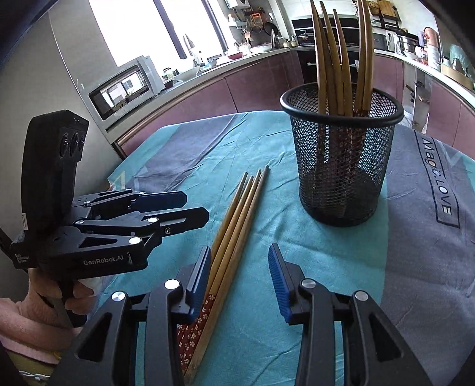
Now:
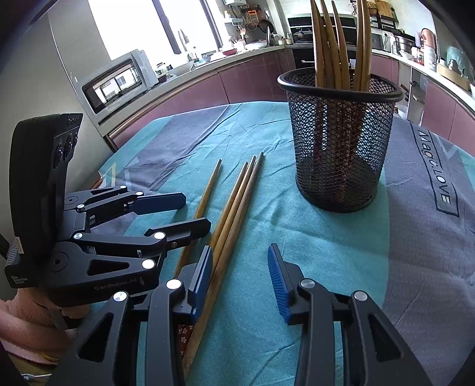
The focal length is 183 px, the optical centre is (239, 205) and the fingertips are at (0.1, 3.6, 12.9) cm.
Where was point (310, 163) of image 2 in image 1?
[312, 180]
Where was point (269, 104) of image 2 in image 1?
[275, 114]
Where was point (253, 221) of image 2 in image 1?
[258, 235]
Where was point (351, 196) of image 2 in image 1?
[352, 211]
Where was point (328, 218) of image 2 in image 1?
[329, 233]
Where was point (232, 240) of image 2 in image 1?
[237, 253]
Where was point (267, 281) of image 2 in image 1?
[270, 293]
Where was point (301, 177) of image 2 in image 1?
[303, 193]
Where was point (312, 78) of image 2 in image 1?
[315, 94]
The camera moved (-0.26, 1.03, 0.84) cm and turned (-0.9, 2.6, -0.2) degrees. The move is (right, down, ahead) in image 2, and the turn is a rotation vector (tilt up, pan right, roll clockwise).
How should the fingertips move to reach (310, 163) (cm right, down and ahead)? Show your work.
In image 1: (312, 180)
Lens distortion: too large to triangulate
Depth by eye ≈ 12.0 cm
Right of the camera ≈ 5.1 cm
Down from the camera ≈ -3.0 cm
From the fingertips = (right, down, depth) - fingertips = (5.1, -3.0, 12.0) - (0.1, 3.6, 12.9) = (5.0, -6.6, -0.9) cm
If I closed now, would that point be between the fingertips? no
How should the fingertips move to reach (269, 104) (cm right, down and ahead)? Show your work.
In image 1: (275, 114)
Lens distortion: too large to triangulate
Depth by eye ≈ 27.7 cm
Right of the camera ≈ 5.3 cm
Down from the camera ≈ -17.4 cm
From the fingertips = (right, down, depth) - fingertips = (5.3, -17.4, 27.7) - (0.1, 3.6, 12.9) = (5.2, -21.0, 14.8) cm
If I closed now, would that point be between the fingertips? no
